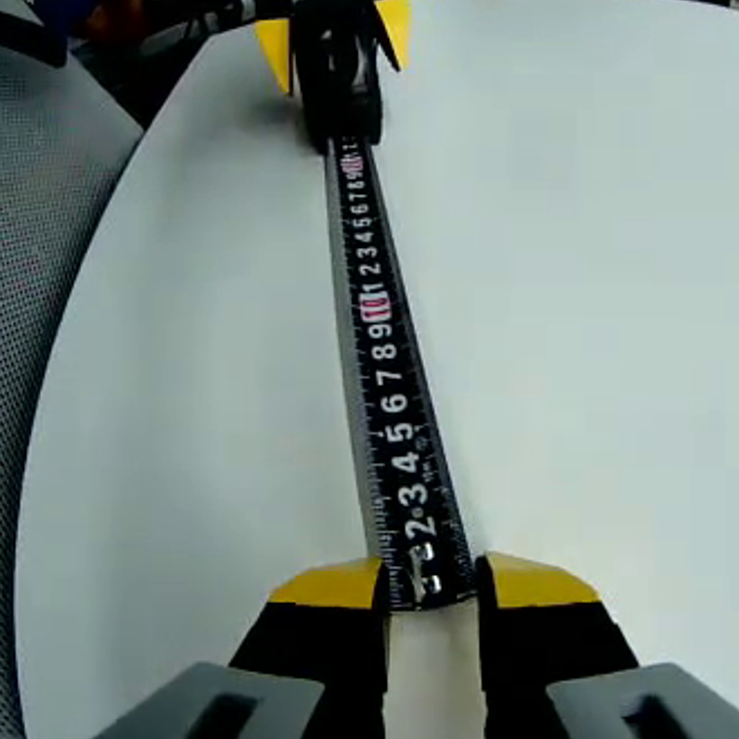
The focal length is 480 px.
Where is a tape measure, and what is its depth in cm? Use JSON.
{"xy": [406, 487], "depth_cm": 12.8}
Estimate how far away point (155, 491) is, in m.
0.143
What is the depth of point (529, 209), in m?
0.214
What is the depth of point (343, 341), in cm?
17.2
